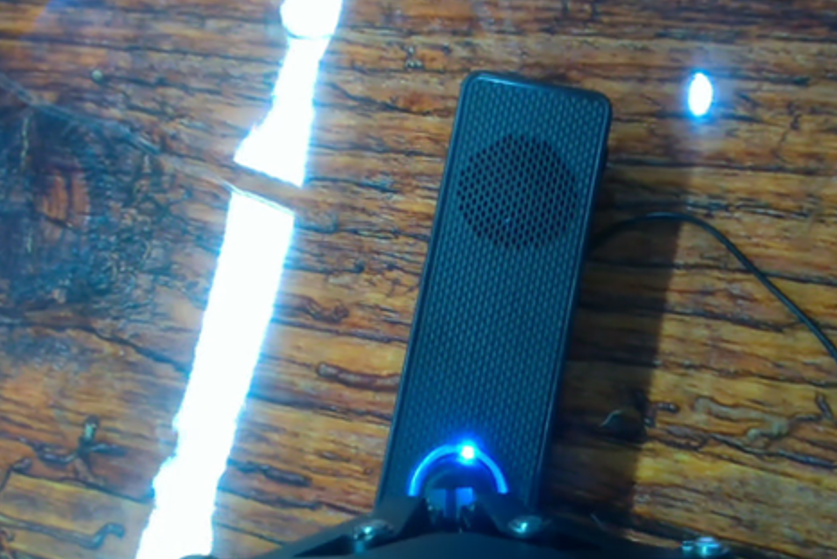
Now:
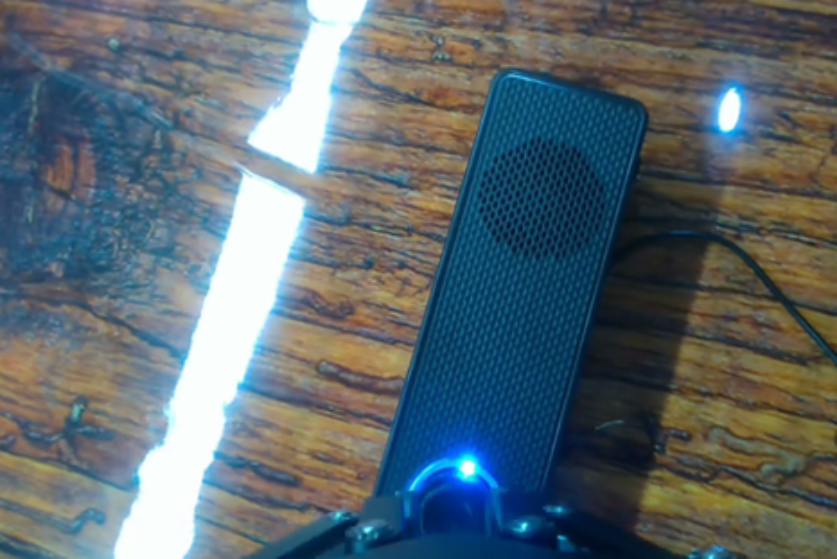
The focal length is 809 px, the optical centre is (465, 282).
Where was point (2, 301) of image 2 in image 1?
[8, 330]
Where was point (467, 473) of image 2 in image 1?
[467, 457]
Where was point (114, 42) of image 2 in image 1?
[97, 73]
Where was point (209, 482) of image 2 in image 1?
[223, 488]
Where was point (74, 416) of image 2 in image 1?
[87, 435]
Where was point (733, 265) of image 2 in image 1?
[706, 242]
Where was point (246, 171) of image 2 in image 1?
[234, 188]
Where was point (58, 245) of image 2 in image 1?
[58, 272]
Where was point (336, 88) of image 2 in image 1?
[316, 102]
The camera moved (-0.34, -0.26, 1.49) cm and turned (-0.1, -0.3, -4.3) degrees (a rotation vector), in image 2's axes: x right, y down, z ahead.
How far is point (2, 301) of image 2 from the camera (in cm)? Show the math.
In image 1: (8, 330)
Lens distortion: small
Corrected for the turn = (8, 330) rotated by (0.1, 0.3, 4.3) degrees = (11, 294)
Shift in x = 11 - 2 = 9 px, too small to triangulate
Depth by eye ~ 38.9 cm
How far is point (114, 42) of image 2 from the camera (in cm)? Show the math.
In image 1: (97, 73)
Lens distortion: small
Corrected for the turn = (97, 73) rotated by (0.1, 0.3, 4.3) degrees = (119, 45)
Shift in x = 119 - 114 = 5 px, too small to triangulate
Depth by eye ~ 39.7 cm
